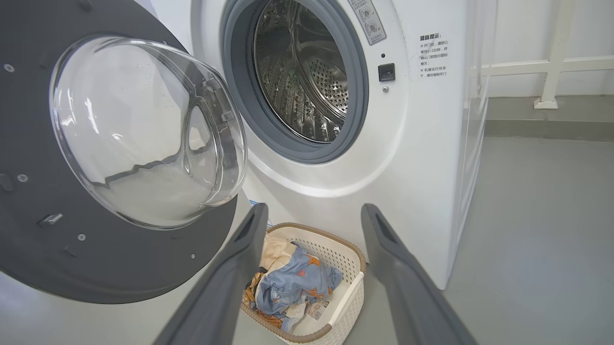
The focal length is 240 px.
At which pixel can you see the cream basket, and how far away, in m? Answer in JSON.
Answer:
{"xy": [348, 297], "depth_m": 0.373}

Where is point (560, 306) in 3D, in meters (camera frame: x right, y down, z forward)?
(0.453, 0.240, 0.391)

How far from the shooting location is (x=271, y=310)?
48.6 centimetres

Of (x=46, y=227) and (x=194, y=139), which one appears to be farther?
(x=194, y=139)

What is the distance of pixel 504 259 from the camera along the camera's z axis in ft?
1.618

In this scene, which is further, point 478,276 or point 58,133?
point 478,276

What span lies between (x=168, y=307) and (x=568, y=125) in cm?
131.7

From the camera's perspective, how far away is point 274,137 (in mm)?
543

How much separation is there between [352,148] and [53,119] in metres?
0.382

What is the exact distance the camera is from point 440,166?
314 mm

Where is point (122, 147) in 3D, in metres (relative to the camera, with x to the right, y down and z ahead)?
(-0.206, -0.028, 0.258)

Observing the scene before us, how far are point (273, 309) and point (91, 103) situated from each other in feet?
1.522

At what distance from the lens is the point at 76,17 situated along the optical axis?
0.251 metres

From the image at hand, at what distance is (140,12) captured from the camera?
0.327m

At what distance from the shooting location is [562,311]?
0.384 m

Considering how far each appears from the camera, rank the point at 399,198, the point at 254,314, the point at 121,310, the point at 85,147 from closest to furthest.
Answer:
1. the point at 85,147
2. the point at 399,198
3. the point at 254,314
4. the point at 121,310

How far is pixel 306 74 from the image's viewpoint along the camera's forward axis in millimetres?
681

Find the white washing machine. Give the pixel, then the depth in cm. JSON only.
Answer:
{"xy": [426, 157], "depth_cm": 31.9}

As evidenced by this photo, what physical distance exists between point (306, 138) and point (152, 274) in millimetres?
397

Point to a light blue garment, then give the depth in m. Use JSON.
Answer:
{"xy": [292, 283], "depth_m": 0.469}
